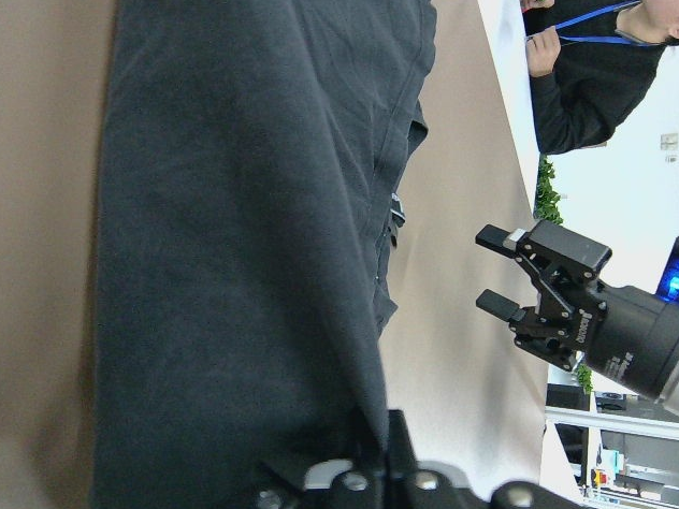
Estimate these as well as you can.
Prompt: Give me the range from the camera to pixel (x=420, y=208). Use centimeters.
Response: 42.8 cm.

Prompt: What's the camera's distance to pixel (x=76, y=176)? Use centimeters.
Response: 16.6 cm.

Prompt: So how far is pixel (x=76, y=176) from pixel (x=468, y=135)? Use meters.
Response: 0.491 m.

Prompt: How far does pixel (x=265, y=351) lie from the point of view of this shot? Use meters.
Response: 0.156 m.

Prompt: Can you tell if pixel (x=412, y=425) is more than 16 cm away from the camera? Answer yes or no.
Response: Yes.

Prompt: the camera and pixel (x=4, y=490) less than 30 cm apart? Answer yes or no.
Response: Yes.

